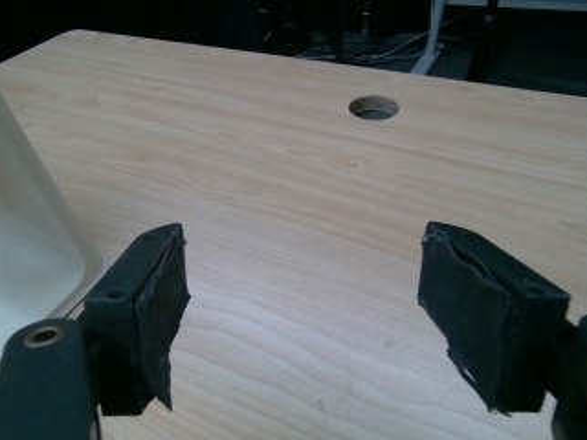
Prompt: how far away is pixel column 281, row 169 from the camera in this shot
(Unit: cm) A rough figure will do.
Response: 35 cm

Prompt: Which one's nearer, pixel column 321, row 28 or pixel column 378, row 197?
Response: pixel column 378, row 197

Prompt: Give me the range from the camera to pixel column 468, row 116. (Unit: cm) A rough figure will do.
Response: 39 cm

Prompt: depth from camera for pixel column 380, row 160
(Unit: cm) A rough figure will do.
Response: 35 cm

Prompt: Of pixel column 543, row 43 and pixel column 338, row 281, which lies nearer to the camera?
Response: pixel column 338, row 281

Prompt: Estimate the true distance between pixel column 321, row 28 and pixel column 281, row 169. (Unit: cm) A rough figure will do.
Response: 177 cm

